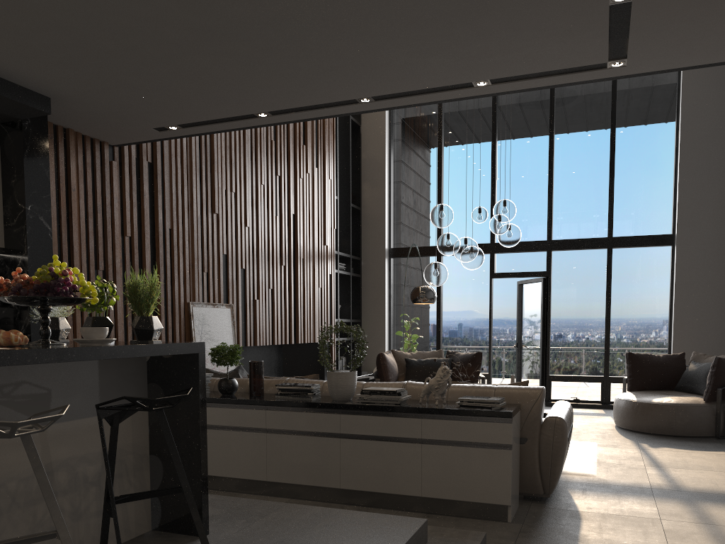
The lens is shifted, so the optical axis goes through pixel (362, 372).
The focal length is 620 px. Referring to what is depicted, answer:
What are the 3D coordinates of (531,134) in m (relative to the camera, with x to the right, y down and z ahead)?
(2.58, -3.65, 9.48)

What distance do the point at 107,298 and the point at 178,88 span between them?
63.3 inches

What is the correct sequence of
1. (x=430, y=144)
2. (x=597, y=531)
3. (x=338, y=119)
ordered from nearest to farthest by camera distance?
1. (x=597, y=531)
2. (x=338, y=119)
3. (x=430, y=144)

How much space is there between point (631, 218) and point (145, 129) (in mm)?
7168

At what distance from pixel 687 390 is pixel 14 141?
7268mm

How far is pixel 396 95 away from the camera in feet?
12.7

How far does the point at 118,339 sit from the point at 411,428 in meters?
2.53

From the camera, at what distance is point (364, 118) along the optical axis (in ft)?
33.3

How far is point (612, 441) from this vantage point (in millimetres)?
6560

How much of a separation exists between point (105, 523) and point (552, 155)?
871 centimetres

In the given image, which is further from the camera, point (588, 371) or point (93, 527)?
point (588, 371)

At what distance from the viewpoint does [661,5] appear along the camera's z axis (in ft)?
9.07

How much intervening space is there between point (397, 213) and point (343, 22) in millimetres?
7515

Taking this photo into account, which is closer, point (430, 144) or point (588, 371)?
point (588, 371)

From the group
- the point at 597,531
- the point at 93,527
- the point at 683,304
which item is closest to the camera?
the point at 93,527

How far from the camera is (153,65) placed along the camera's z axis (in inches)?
133

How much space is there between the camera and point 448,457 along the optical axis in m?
3.96

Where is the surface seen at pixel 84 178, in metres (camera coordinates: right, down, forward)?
(-2.08, -1.45, 4.63)

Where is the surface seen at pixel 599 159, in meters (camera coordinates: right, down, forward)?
(3.50, -3.15, 9.16)

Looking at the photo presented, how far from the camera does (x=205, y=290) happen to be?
6055 millimetres

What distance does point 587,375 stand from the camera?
943cm

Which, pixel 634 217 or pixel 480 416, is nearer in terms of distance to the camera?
pixel 480 416

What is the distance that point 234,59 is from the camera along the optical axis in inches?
131
